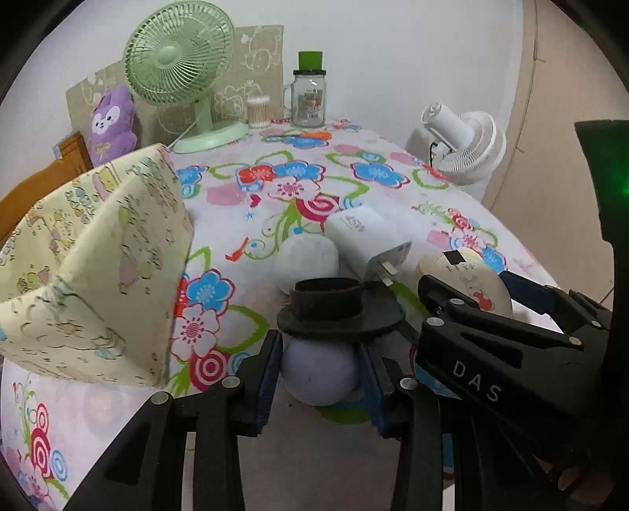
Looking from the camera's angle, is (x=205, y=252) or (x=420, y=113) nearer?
(x=205, y=252)

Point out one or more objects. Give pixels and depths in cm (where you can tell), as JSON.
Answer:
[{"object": "charger", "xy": [363, 237], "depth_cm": 17.4}, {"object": "yellow patterned fabric bin", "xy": [94, 259]}, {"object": "green desk fan", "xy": [181, 70]}, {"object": "case", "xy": [307, 261], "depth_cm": 16.5}, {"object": "purple plush", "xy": [112, 122]}, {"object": "cotton-swab jar", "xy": [258, 112], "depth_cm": 45.1}]

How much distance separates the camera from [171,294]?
14.9 centimetres

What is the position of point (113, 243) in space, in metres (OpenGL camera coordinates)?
(-0.096, 0.015, -0.083)

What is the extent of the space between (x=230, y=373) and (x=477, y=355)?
0.418 ft

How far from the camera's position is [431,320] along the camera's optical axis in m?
0.085

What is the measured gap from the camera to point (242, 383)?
0.246ft

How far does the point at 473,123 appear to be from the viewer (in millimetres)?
532

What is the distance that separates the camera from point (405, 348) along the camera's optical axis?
0.143 m

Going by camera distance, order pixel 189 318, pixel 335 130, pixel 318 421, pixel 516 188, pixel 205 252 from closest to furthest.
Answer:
pixel 318 421 → pixel 189 318 → pixel 205 252 → pixel 335 130 → pixel 516 188

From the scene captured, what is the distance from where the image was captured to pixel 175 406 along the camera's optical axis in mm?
64

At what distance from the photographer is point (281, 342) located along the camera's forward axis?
0.113 metres

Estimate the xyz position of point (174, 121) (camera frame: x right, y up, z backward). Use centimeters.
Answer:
(-35.8, 38.5, -43.8)

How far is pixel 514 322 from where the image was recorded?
7.6 cm

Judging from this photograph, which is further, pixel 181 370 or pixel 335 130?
pixel 335 130

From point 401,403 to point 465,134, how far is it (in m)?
0.780

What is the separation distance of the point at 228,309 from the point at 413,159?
1.266ft

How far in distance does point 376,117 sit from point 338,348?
2.496ft
